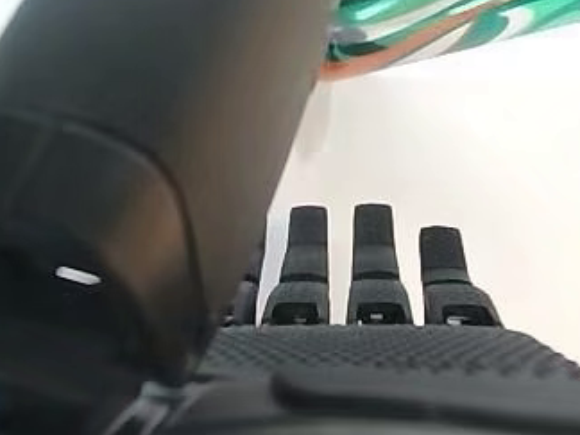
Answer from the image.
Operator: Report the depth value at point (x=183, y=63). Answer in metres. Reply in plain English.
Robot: I'd say 0.055 m.
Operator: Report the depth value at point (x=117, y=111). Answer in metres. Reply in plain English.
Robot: I'd say 0.051 m.
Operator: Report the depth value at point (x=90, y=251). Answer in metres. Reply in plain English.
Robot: I'd say 0.047 m.
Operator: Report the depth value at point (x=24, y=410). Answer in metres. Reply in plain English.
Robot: I'd say 0.054 m.
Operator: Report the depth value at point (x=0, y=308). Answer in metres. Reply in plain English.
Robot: I'd say 0.055 m.
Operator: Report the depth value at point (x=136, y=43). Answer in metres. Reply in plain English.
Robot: I'd say 0.054 m.
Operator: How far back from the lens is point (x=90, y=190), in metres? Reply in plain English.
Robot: It's roughly 0.048 m from the lens.
